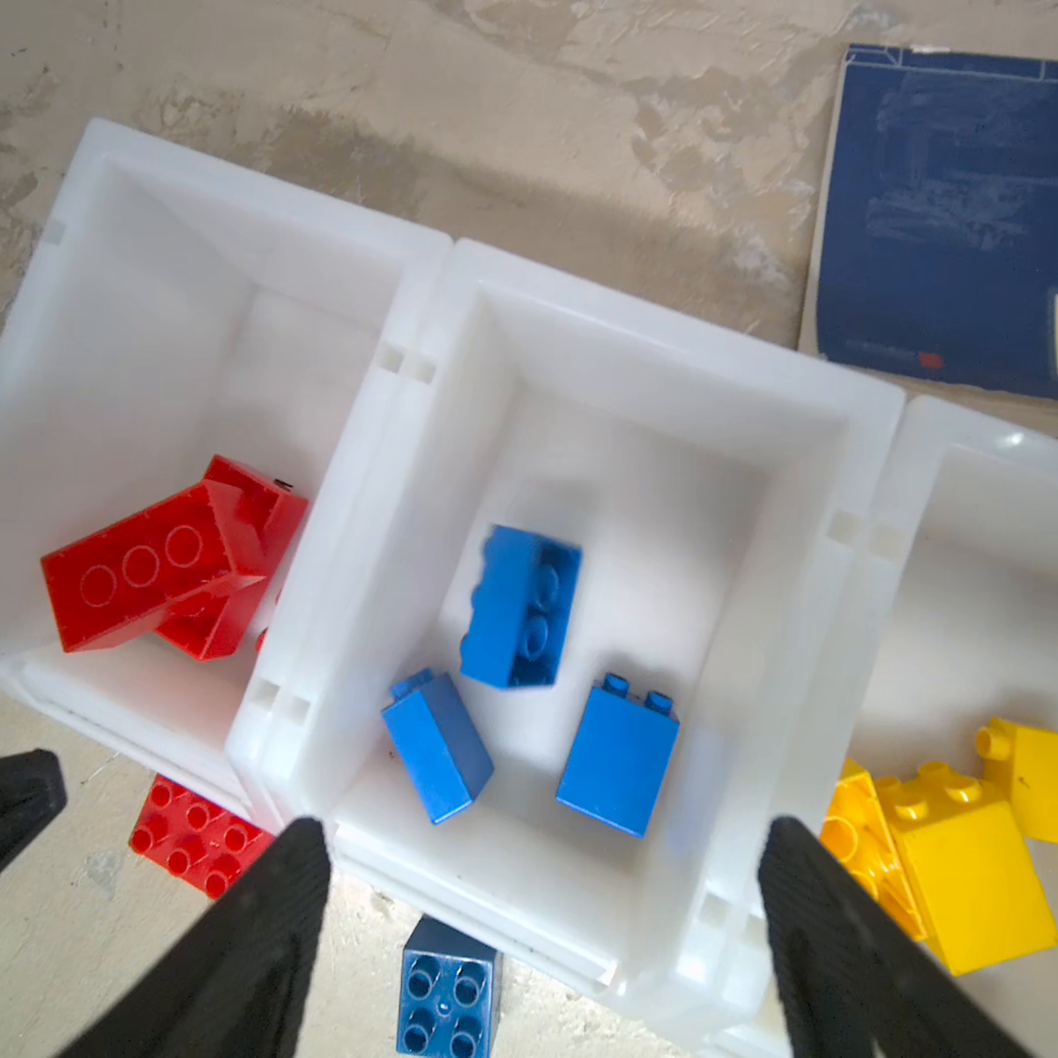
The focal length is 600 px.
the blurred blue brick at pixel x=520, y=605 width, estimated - 3.4 cm
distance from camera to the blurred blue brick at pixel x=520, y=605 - 19.8 cm
